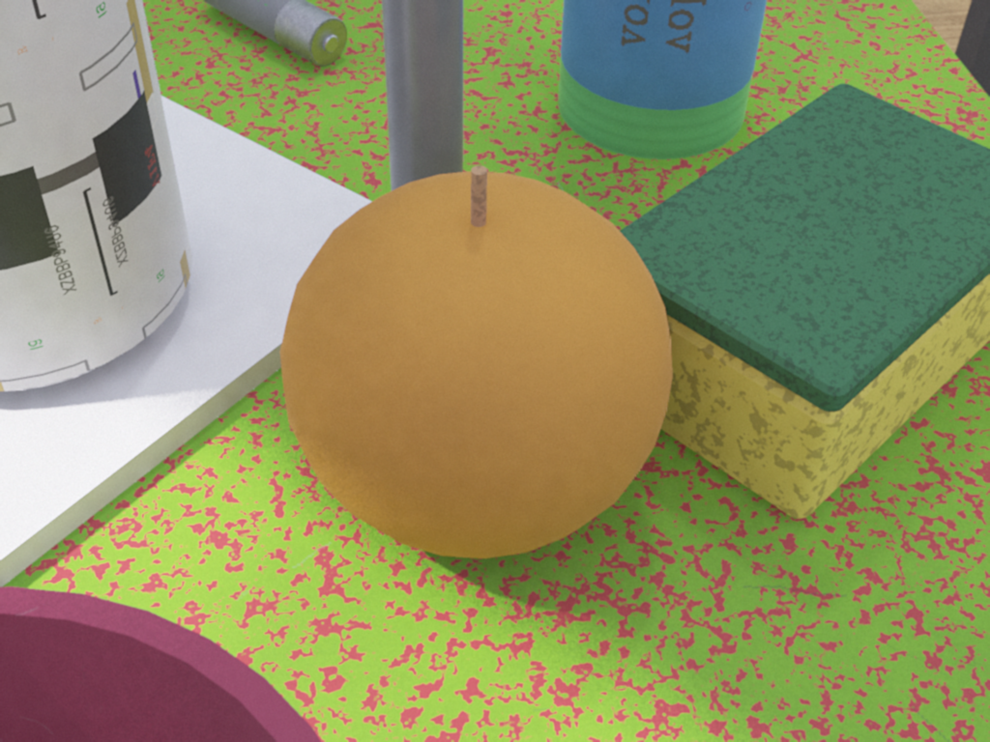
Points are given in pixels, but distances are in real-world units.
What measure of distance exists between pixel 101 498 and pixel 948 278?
0.543ft

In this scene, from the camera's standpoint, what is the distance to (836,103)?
0.28 metres

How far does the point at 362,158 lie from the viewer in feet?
1.05

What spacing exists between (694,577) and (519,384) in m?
0.06

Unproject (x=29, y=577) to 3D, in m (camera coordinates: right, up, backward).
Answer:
(-0.085, -0.038, -0.227)

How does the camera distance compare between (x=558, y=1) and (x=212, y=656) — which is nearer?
(x=212, y=656)

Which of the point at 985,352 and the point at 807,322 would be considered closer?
the point at 807,322

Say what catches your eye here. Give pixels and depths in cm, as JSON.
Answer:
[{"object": "battery", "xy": [291, 26], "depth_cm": 34.6}]

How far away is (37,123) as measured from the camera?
8.23 inches

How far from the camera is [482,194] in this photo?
0.20 meters

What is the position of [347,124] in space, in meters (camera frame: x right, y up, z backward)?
(-0.039, 0.066, -0.332)

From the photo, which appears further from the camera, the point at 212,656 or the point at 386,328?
the point at 386,328

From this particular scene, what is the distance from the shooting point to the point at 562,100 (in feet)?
1.09

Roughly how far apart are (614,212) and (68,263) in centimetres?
13.4

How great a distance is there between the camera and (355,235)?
0.676ft

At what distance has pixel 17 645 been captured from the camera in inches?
4.63

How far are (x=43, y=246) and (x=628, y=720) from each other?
132mm

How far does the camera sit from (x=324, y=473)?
8.23 inches
